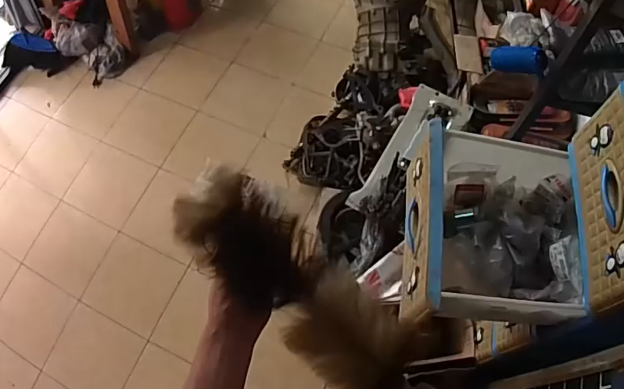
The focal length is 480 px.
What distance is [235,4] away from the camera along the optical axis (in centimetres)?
264.1

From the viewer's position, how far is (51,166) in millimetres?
1926

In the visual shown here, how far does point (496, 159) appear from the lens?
104.0 cm

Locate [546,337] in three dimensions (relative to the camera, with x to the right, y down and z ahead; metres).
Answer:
(0.546, 0.334, 0.989)

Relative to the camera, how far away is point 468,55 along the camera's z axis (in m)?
1.832

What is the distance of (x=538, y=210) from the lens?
3.409 feet

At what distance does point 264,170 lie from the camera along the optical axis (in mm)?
1891

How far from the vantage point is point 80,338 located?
1573mm

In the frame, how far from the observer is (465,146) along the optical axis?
1.036 metres

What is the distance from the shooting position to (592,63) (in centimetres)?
121.1
